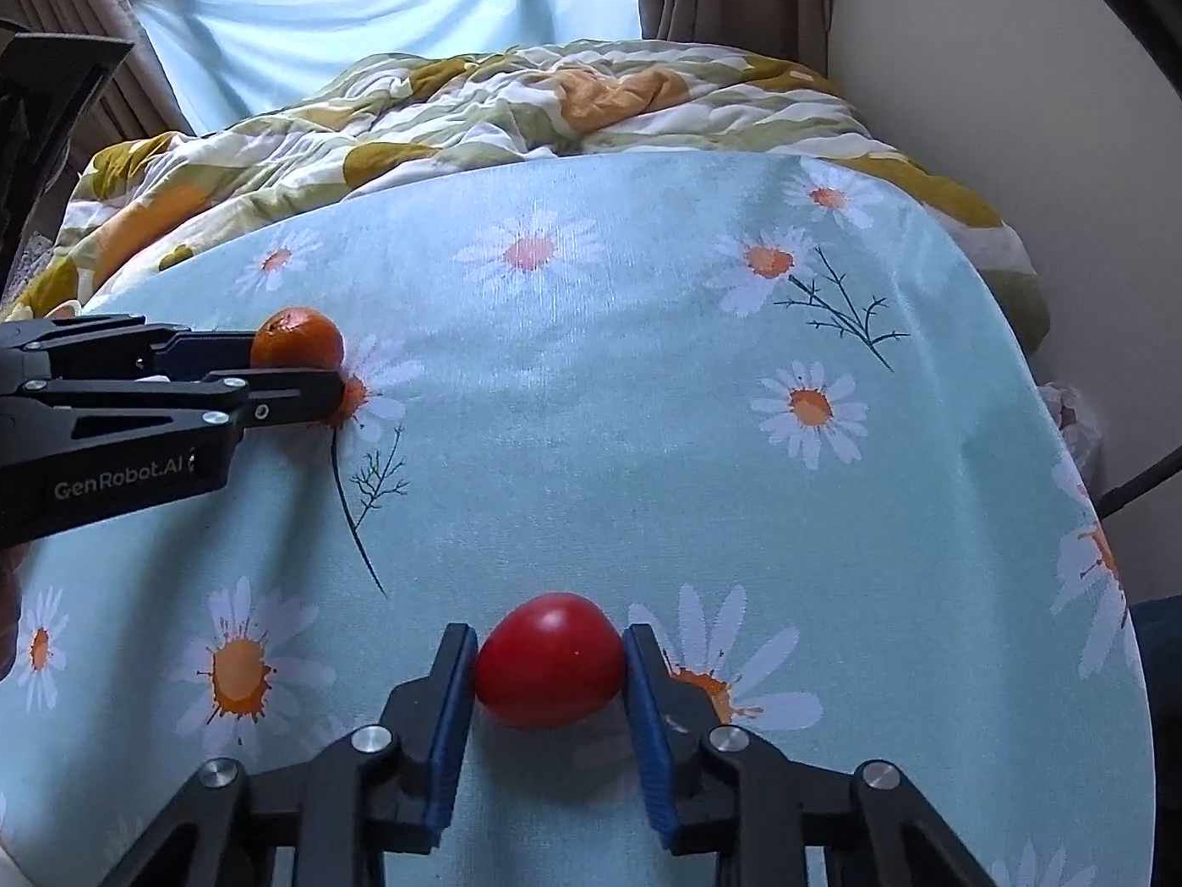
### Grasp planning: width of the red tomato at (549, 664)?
about 0.034m

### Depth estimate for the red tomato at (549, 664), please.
about 0.106m

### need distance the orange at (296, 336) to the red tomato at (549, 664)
about 0.138m

